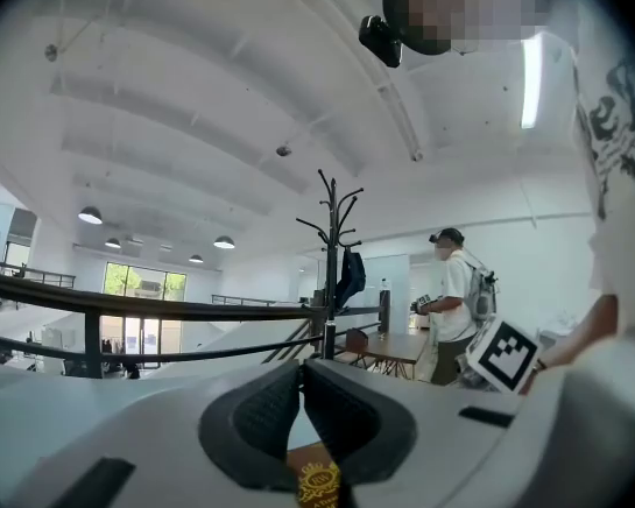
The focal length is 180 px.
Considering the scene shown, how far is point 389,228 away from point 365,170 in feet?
4.37

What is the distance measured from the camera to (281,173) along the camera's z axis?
3.53 meters

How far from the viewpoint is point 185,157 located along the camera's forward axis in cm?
271.7

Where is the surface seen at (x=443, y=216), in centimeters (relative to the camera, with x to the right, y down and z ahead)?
(192.5, -60.2, 243.1)

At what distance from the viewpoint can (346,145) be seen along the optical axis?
285.3 centimetres

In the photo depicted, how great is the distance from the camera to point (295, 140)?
274.6 centimetres

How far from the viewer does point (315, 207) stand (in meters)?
4.01

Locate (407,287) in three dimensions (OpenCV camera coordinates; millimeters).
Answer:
(2129, 750, 3927)

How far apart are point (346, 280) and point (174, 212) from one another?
209.61 inches

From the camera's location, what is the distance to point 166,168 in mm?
2806

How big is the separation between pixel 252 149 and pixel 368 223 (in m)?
2.53

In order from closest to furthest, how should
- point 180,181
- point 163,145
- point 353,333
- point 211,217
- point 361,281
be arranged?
point 361,281
point 353,333
point 163,145
point 180,181
point 211,217

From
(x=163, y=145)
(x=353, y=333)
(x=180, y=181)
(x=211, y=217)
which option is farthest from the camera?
(x=211, y=217)

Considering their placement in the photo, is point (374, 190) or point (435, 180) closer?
point (435, 180)

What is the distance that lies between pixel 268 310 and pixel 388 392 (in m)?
0.96

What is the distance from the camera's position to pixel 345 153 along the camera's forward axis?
9.964ft

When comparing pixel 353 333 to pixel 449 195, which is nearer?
pixel 353 333

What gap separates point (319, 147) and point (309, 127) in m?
0.54

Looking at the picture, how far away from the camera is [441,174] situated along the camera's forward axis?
249.7 centimetres

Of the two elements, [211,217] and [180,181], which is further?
[211,217]

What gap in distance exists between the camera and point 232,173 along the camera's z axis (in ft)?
10.96

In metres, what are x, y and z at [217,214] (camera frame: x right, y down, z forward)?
(-2.898, -1.199, 4.622)

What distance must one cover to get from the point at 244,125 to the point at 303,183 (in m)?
1.80
